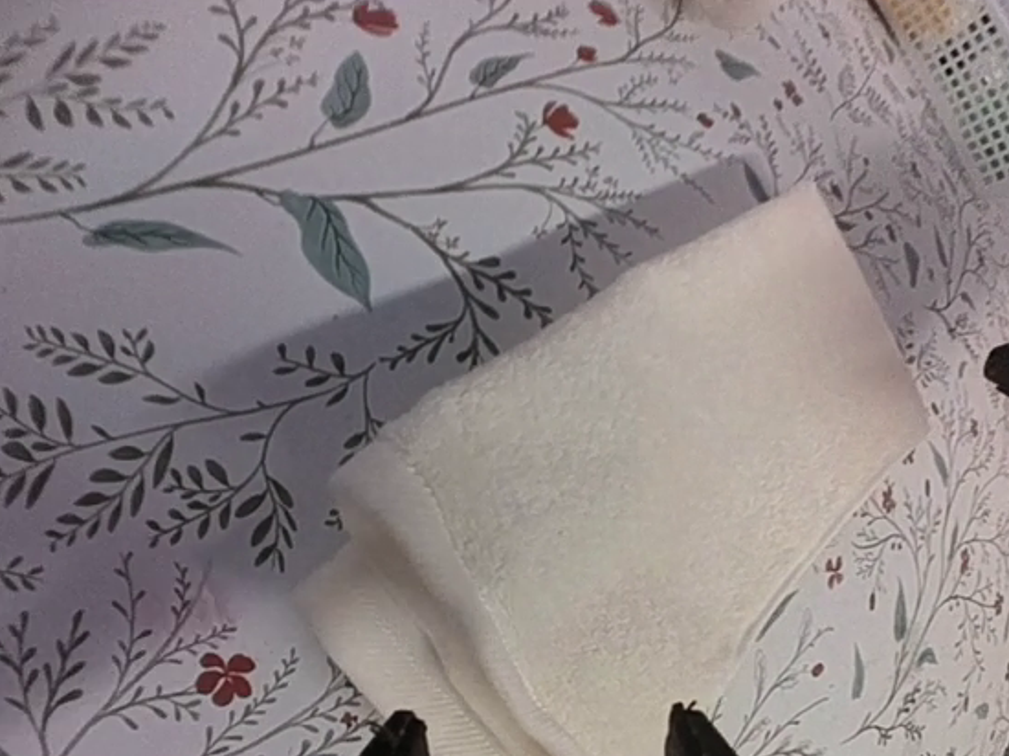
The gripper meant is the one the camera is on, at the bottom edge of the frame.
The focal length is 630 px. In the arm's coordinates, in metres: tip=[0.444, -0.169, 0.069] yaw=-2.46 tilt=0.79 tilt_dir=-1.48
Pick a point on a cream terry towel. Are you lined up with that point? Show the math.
Cream terry towel: at (578, 523)
Spot straight below the gripper: (437, 675)
Gap right in the picture ≈ 0.030 m
Gap up in the picture ≈ 0.037 m
Picture right, in the arm's axes = (cos(yaw), sin(yaw)) = (cos(-2.46), sin(-2.46)) = (-0.777, -0.630)
Picture up, in the arm's axes = (-sin(yaw), cos(yaw)) = (0.630, -0.777)
Move = gap right × picture right + gap up × picture up = 0.030 × (-0.777, -0.630) + 0.037 × (0.630, -0.777) = (0.000, -0.048) m
New position = tip + move = (0.444, -0.169) + (0.000, -0.048) = (0.444, -0.217) m
Length of the move = √(0.000² + (-0.048)²) = 0.048 m
Lined up (within 0.02 m)? 0.048 ≥ 0.02, so no
